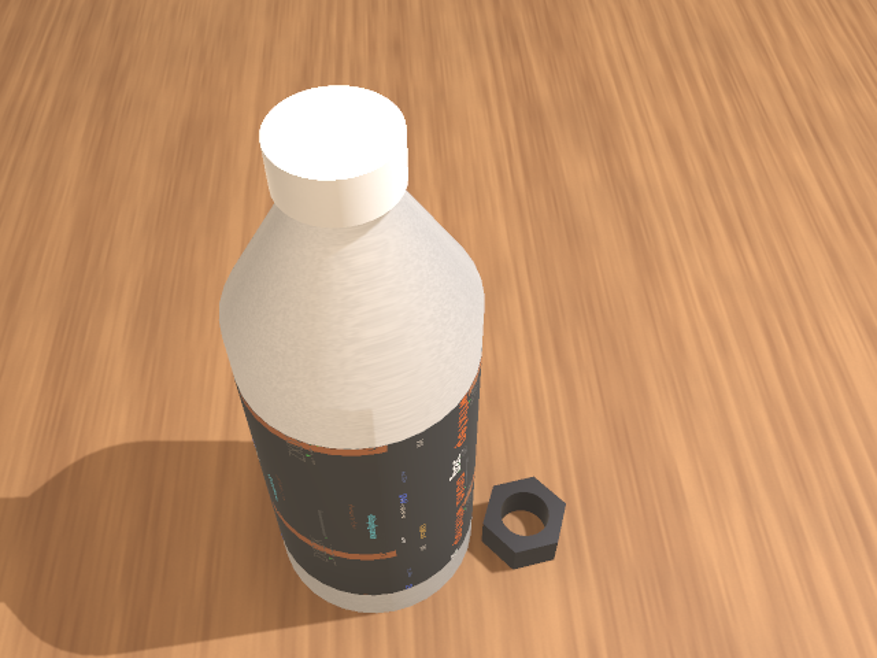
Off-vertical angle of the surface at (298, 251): 30°
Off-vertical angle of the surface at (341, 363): 30°
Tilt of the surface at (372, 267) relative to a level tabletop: 60°
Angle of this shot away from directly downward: 39°
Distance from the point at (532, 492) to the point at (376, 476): 0.10 m
